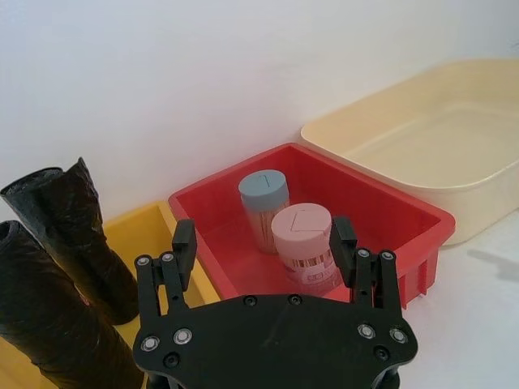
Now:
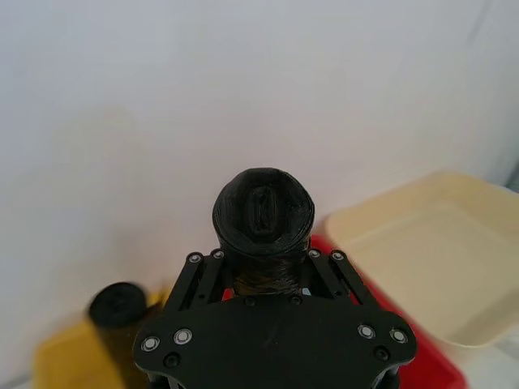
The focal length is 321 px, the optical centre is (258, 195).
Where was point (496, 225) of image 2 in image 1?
[475, 117]
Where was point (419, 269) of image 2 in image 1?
[387, 173]
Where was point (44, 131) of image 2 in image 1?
out of view
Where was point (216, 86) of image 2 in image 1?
out of view
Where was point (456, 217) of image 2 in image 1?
[429, 121]
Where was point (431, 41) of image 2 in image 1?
out of view
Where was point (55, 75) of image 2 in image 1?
out of view
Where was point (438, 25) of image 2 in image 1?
out of view
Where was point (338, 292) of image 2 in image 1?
on the gripper
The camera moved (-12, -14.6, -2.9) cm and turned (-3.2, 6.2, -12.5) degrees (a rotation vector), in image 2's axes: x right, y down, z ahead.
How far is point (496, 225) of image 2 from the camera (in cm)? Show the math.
In image 1: (475, 117)
Lens distortion: small
Without the rotation = (475, 117) rotated by (3.2, -6.2, 12.5) degrees = (442, 146)
Shift in y = 146 − 225 = -79 px
Pixels from centre = 146 − 195 = -49 px
Depth = (focal length × move down − pixels from centre × move ahead) / shift = (321 × (-14.6) − (-49) × (-2.9)) / (-79) = (-4686.6 − 142.1) / (-79) = -4828.7 / (-79) = 61.1 cm
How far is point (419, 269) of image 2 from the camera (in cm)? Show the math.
In image 1: (387, 173)
Lens distortion: small
Without the rotation = (387, 173) rotated by (3.2, -6.2, 12.5) degrees = (352, 180)
Shift in y = 180 − 269 = -89 px
Pixels from centre = 180 − 195 = -15 px
Depth = (focal length × move down − pixels from centre × move ahead) / shift = (321 × (-14.6) − (-15) × (-2.9)) / (-89) = (-4686.6 − 43.5) / (-89) = -4730.1 / (-89) = 53.1 cm
